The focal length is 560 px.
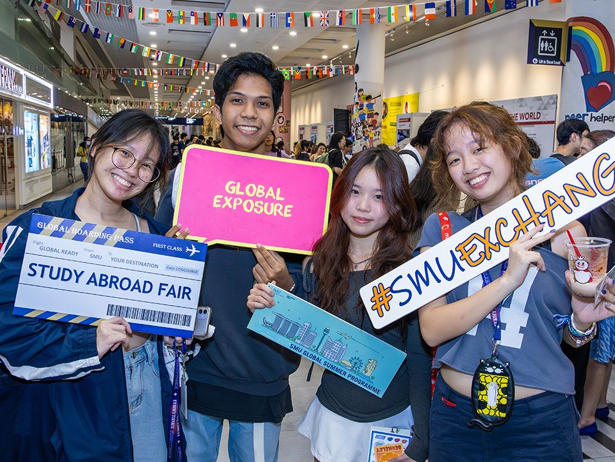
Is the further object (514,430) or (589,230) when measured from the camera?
(589,230)

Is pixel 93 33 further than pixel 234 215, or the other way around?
pixel 93 33

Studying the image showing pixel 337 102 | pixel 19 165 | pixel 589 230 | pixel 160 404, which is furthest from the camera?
pixel 337 102

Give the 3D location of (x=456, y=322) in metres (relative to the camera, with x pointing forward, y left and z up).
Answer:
(1.38, -0.37, -0.22)

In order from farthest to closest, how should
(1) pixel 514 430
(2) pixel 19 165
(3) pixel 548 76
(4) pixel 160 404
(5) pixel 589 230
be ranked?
1. (2) pixel 19 165
2. (3) pixel 548 76
3. (5) pixel 589 230
4. (4) pixel 160 404
5. (1) pixel 514 430

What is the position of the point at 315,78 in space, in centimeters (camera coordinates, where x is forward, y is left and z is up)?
(2298, -33, 620)

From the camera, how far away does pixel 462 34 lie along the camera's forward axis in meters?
12.3

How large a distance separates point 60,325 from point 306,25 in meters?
9.34

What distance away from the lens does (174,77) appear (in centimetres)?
2632

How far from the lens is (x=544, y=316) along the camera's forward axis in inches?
56.1

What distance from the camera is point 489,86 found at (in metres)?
11.2

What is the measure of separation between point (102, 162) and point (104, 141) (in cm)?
6

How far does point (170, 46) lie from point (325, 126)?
583 centimetres

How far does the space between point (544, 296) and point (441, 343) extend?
0.95 feet

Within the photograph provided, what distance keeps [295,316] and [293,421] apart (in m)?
2.14

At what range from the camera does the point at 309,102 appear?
85.3 feet

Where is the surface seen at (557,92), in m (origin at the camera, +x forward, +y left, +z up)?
(9.24, -4.11, 2.28)

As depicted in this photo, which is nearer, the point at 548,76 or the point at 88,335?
the point at 88,335

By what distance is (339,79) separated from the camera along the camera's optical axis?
2126cm

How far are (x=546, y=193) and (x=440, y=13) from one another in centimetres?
1100

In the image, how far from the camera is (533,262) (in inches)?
51.3

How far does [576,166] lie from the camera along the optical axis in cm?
138

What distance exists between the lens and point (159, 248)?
1558 mm
